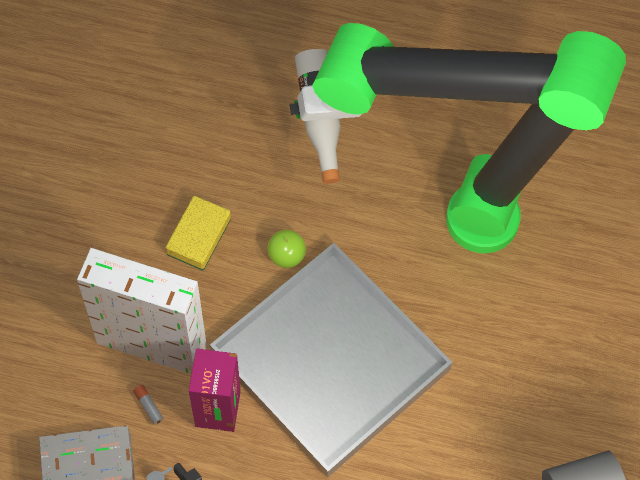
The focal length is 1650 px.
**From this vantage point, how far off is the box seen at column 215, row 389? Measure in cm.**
Approx. 263 cm.

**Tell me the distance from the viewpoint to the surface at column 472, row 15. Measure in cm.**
Approx. 314 cm.

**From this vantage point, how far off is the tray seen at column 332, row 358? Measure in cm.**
Approx. 285 cm.

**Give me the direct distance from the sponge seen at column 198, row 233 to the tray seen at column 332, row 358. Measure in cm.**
Approx. 33 cm.

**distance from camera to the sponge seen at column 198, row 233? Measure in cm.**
Approx. 291 cm.

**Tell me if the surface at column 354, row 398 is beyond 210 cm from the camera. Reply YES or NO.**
YES.

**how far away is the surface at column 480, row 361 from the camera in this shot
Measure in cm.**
Approx. 286 cm.

